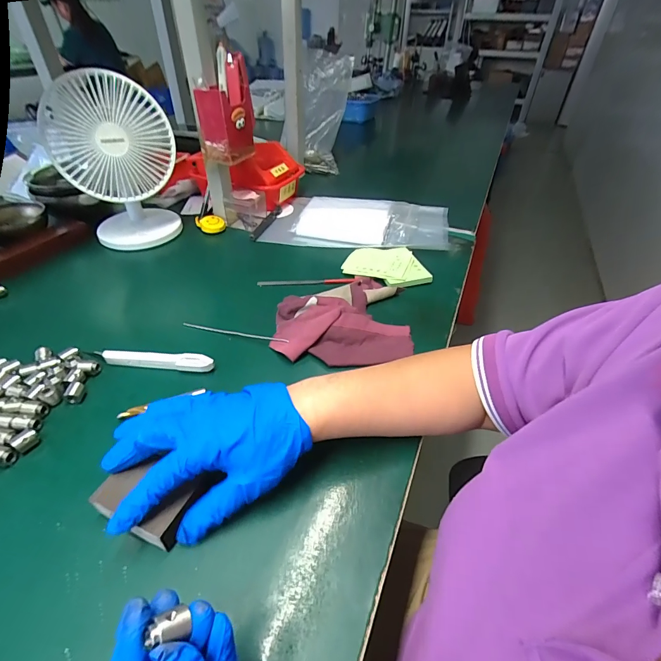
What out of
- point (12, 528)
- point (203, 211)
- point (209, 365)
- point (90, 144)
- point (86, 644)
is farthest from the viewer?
point (203, 211)

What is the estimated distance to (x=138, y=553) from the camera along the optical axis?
265mm

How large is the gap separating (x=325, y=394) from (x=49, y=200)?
658 millimetres

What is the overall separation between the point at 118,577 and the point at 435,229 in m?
0.66

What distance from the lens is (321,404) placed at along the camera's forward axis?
287 mm

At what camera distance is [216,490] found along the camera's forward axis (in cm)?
27.0

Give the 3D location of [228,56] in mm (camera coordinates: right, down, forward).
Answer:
(-154, -414, 552)

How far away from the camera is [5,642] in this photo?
0.23 meters

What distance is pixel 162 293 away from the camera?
26.03 inches

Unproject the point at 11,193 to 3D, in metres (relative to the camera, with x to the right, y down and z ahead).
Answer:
(-0.640, -0.275, 0.732)

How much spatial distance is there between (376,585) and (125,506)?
0.18 m

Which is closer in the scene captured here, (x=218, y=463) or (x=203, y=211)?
(x=218, y=463)

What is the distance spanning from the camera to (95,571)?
25.7 cm

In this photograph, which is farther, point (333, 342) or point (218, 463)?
point (333, 342)

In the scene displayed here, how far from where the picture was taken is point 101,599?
246mm

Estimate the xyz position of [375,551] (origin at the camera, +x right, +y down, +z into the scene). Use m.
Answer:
(0.033, 0.163, 0.269)

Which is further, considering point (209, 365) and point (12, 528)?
point (209, 365)

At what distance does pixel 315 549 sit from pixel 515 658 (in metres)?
0.14

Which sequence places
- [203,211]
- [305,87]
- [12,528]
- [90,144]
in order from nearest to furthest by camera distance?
[12,528] → [90,144] → [203,211] → [305,87]

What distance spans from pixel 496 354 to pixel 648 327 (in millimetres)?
116

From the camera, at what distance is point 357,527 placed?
280mm

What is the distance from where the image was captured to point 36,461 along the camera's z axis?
323mm

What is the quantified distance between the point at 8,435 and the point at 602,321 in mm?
492
